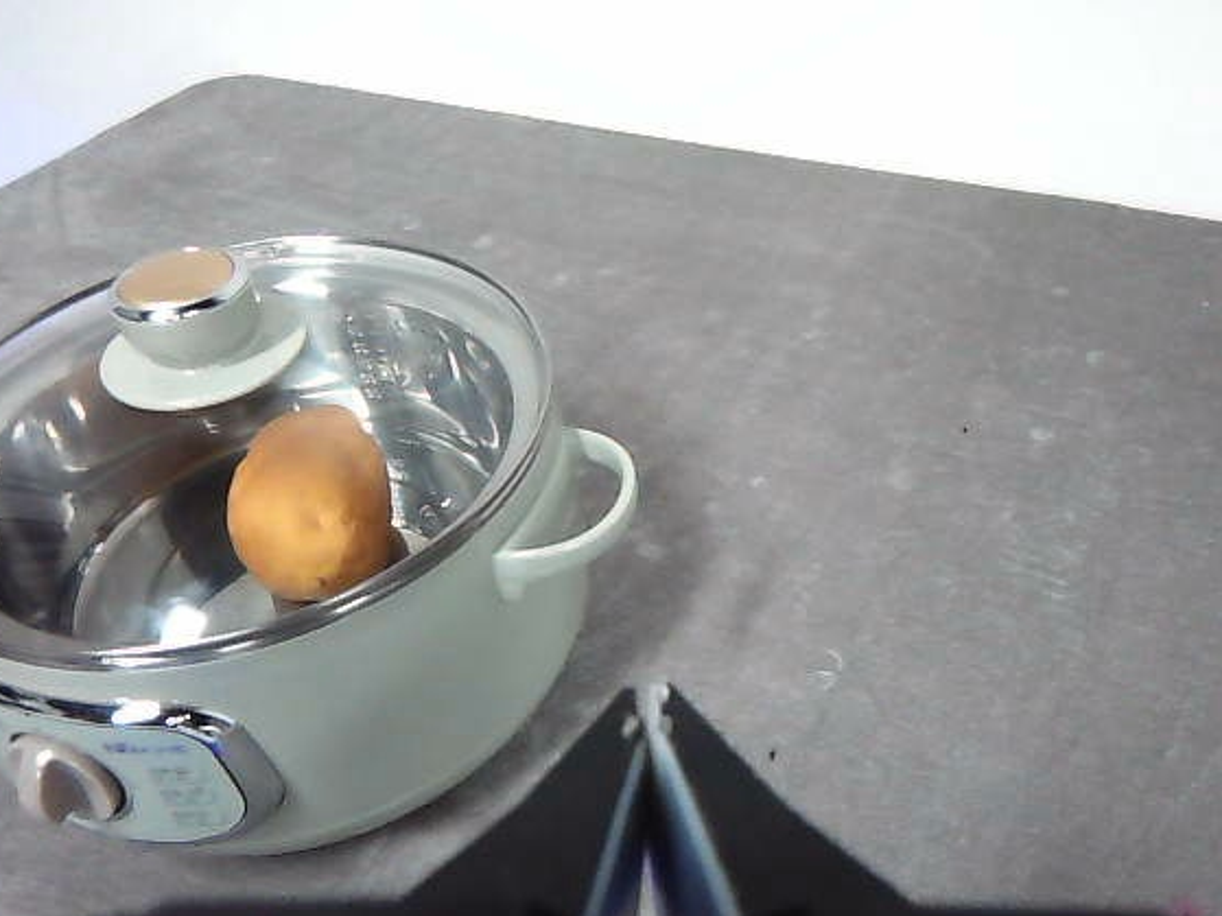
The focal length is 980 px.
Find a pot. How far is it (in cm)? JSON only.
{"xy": [154, 700], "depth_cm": 30.1}
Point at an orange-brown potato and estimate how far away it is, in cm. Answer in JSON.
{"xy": [313, 534], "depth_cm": 38.2}
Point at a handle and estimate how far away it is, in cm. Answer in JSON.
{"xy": [536, 562], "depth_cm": 33.3}
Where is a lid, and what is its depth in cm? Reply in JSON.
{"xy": [86, 552], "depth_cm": 42.6}
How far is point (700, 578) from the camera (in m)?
0.480
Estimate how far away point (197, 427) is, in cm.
45.5
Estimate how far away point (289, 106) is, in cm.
91.4
